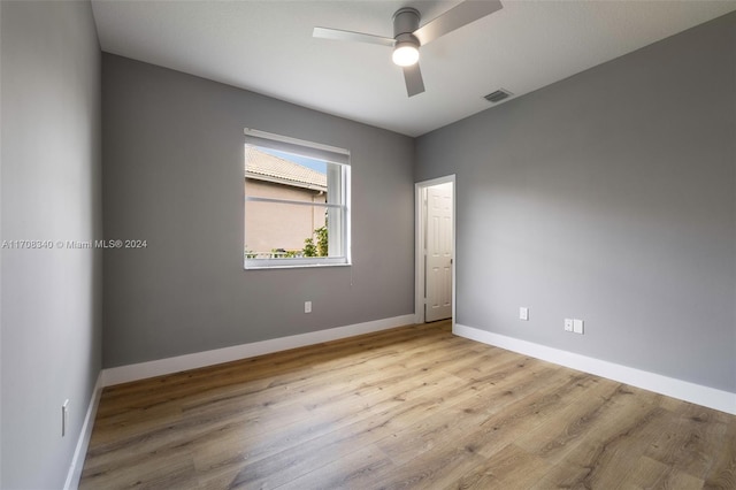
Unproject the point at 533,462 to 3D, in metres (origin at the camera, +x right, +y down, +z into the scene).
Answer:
(0.86, 1.13, 1.64)

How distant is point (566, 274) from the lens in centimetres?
294

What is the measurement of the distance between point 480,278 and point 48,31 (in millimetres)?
3735

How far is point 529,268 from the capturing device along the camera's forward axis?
322 centimetres

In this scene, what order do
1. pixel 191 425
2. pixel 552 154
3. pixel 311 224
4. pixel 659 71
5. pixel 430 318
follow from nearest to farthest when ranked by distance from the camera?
pixel 191 425 → pixel 659 71 → pixel 552 154 → pixel 311 224 → pixel 430 318

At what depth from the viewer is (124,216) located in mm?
2557

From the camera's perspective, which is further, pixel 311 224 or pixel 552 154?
pixel 311 224

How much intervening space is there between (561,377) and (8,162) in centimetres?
345

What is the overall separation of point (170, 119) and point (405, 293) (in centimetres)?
329

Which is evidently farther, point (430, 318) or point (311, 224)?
point (430, 318)

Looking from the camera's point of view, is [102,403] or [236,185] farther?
[236,185]

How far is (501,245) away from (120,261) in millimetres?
3594

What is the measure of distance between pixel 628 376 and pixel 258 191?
12.1 ft

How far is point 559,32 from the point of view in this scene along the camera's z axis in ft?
7.52

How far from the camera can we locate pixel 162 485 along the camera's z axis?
148 cm

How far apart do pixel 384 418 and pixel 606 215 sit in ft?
8.02

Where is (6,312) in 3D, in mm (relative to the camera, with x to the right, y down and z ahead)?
(-933, 173, 815)

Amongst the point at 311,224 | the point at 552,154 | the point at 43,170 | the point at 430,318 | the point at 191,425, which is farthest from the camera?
the point at 430,318

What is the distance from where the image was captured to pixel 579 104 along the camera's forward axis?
9.35 feet

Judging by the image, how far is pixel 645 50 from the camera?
2461mm

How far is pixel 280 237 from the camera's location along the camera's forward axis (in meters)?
3.42

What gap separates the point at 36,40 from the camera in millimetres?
1054

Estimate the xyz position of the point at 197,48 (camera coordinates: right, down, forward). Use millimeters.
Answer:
(-1332, -1529, 2465)
